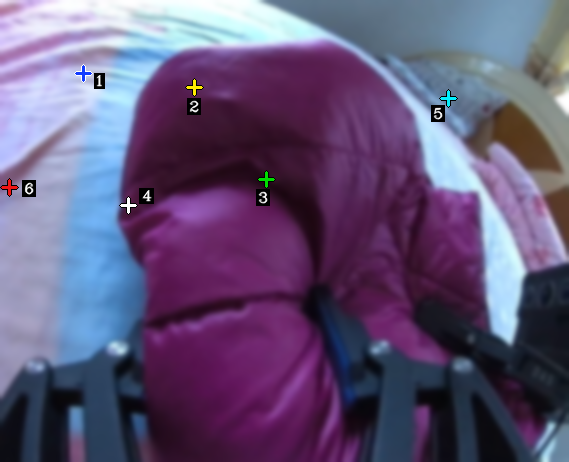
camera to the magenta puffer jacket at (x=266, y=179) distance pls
Somewhere near 10.7 cm.
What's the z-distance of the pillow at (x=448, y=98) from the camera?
Somewhere near 118.0 cm.
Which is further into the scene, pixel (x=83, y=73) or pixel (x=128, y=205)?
Pixel (x=83, y=73), by depth.
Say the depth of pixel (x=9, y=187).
10.1 cm from the camera.
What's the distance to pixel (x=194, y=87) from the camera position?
About 10.3 cm from the camera.
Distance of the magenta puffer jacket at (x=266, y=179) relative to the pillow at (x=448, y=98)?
Roughly 149.5 cm in a straight line.
